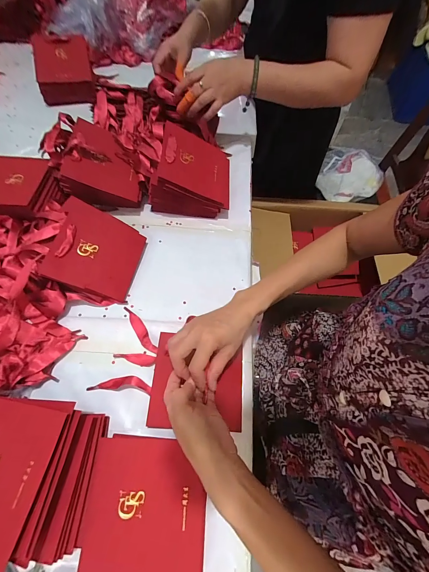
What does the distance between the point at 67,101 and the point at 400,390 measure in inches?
39.45

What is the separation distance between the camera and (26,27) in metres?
0.93

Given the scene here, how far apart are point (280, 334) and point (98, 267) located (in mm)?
377

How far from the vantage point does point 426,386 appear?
7.47 inches

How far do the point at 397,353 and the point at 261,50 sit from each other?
0.85 metres

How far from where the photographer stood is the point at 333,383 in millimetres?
300

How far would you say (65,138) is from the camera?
0.50 meters

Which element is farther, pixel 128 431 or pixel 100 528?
pixel 128 431

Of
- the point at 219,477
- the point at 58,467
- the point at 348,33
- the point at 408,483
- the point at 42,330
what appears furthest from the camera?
the point at 348,33

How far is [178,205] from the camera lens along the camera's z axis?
542 mm

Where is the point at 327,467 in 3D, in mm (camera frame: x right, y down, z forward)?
(154, 248, 357)

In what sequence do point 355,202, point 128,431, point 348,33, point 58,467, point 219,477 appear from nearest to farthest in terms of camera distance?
point 219,477 < point 58,467 < point 128,431 < point 348,33 < point 355,202

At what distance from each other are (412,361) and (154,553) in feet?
1.14

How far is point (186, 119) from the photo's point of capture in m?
0.59

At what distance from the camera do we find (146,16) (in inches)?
35.31

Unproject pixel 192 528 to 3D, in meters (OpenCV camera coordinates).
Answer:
(-0.026, 0.290, 0.314)

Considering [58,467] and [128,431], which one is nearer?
[58,467]

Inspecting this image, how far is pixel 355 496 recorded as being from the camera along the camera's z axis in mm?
247

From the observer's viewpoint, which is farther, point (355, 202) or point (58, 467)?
point (355, 202)

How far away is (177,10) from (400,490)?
1343 millimetres

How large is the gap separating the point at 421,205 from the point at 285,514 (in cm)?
33.9

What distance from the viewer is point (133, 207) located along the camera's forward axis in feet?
1.92

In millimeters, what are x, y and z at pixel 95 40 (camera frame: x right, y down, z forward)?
(-409, -844, 900)
